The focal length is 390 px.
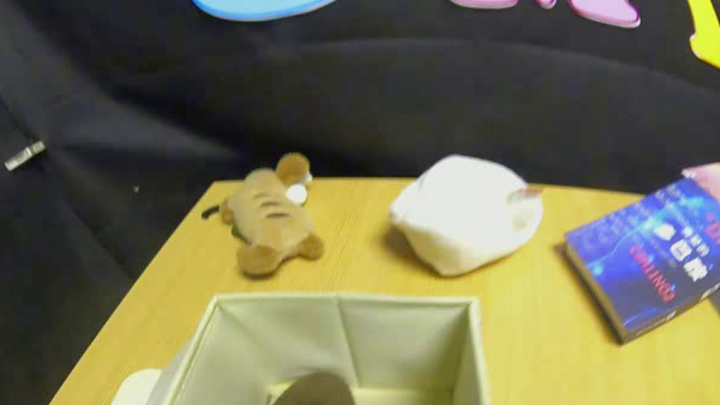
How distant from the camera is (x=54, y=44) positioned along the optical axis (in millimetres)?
601

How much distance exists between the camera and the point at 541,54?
1.803 feet

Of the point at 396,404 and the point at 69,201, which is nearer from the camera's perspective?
the point at 396,404

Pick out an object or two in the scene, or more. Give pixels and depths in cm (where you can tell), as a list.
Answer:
- storage box (474, 390)
- light wooden table (575, 390): 31.4 cm
- small brown plush toy (269, 216): 52.2 cm
- blue book (653, 258)

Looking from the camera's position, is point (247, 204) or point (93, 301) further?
point (93, 301)

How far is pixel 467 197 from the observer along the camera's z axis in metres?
0.42

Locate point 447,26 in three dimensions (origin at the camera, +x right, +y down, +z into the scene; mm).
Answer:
(149, -317, 551)

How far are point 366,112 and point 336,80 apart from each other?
0.259ft

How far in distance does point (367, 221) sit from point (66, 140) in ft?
2.31

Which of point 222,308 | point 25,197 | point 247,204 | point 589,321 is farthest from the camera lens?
point 25,197

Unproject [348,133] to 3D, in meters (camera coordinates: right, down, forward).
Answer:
(-0.016, -0.142, 0.700)

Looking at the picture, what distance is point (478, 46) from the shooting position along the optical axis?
56.3 centimetres

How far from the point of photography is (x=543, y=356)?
1.169ft

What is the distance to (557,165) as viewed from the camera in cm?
66.1

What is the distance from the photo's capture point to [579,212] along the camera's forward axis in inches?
21.66

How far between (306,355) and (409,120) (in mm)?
497

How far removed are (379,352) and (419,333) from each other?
0.04 m

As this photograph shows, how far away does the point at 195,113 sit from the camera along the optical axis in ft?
2.33
